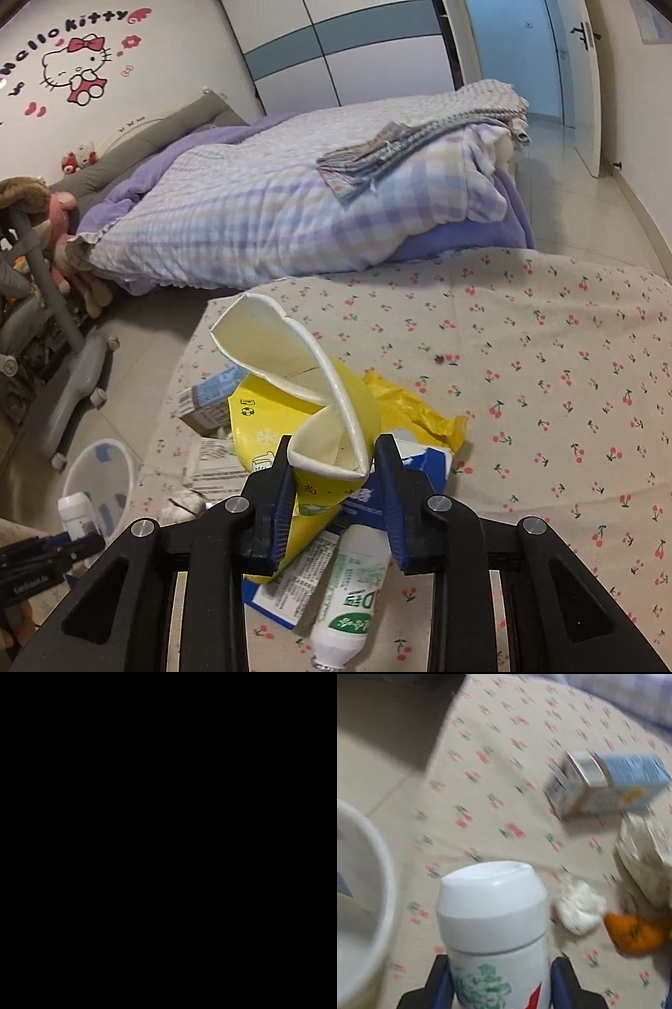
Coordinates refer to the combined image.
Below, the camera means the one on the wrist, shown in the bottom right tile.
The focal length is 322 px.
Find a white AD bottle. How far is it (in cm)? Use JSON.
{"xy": [496, 965], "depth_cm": 9.3}
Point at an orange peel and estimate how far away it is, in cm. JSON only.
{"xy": [633, 930], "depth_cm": 21.8}
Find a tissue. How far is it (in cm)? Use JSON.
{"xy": [578, 905], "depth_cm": 21.6}
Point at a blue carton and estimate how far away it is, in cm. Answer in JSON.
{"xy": [609, 781], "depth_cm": 23.0}
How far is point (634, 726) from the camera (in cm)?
38.3
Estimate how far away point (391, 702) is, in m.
0.731
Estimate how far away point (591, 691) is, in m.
0.396
